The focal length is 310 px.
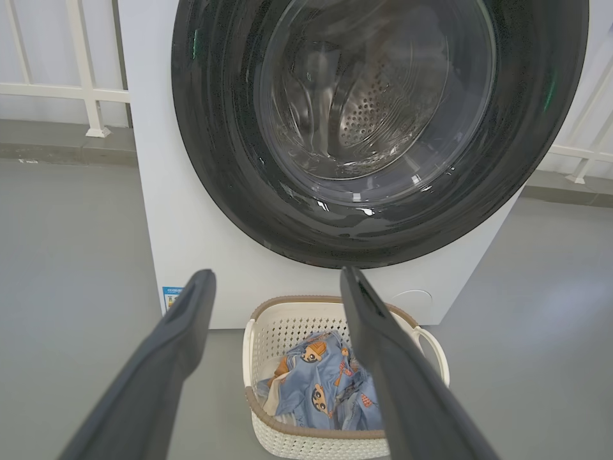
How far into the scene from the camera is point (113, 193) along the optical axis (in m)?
0.963

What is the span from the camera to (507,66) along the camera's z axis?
0.369m

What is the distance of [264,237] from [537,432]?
1.885ft

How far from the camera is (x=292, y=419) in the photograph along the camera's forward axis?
1.496 feet

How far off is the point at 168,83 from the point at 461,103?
14.75 inches

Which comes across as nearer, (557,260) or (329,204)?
(329,204)

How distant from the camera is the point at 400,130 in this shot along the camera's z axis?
0.457 meters

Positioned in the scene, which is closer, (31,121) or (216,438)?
(216,438)

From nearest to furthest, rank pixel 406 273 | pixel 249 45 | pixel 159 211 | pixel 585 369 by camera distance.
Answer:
pixel 249 45, pixel 159 211, pixel 406 273, pixel 585 369

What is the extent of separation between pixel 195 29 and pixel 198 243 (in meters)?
0.279

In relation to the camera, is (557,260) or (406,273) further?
(557,260)

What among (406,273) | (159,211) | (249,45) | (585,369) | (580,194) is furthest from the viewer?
(580,194)

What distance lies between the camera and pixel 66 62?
0.959 metres

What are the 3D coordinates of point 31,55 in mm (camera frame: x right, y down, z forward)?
(-899, -573, 927)

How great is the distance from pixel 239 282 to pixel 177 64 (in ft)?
1.103

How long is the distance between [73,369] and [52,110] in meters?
1.087

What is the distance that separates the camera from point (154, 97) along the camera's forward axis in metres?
0.344

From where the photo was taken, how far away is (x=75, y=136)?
110.9cm

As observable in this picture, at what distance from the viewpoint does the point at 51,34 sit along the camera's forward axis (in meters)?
0.903

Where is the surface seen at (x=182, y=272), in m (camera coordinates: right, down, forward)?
(-0.196, 0.069, 0.488)

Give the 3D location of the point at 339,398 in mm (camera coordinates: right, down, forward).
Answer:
(49, 252, 473)

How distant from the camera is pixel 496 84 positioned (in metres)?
0.382

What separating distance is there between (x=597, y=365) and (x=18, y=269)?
51.03 inches
